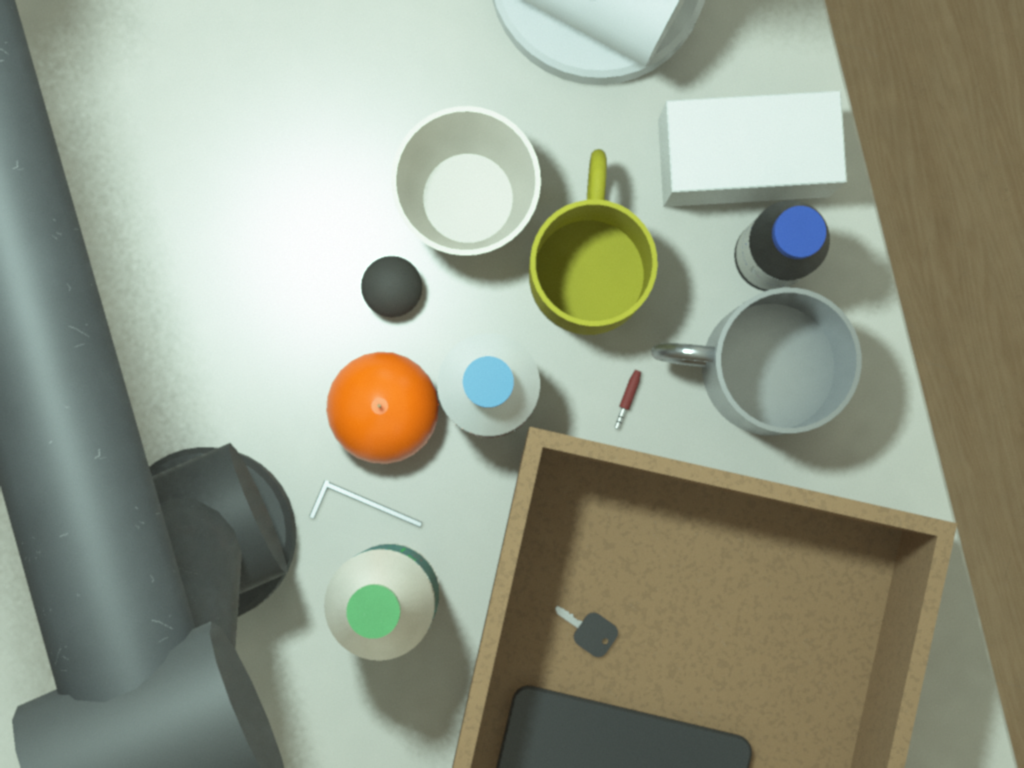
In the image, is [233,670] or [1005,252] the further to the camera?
[1005,252]

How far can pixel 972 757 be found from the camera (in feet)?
4.67

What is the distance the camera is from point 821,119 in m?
1.36

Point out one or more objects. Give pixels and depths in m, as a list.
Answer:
- mug [776,362]: 1.428 m
- bottle [782,245]: 1.290 m

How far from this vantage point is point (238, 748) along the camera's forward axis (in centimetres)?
92.2

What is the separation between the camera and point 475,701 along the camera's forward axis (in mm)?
1303

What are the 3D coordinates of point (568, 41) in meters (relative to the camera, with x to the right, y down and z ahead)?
(0.036, -0.218, 1.404)

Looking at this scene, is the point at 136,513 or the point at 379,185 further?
the point at 379,185

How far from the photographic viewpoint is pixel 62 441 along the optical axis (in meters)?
0.95

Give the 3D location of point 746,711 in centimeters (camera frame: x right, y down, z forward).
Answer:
(15.1, 21.1, 142.0)

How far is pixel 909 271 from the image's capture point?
7.562ft

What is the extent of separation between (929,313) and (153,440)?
3.630ft

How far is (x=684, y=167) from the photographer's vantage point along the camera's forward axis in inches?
53.51

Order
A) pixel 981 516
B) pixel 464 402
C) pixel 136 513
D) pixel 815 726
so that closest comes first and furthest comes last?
1. pixel 136 513
2. pixel 464 402
3. pixel 815 726
4. pixel 981 516

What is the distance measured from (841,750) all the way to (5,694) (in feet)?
1.77

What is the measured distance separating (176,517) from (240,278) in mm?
238

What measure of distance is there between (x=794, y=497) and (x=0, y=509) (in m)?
0.51

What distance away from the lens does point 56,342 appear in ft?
3.14
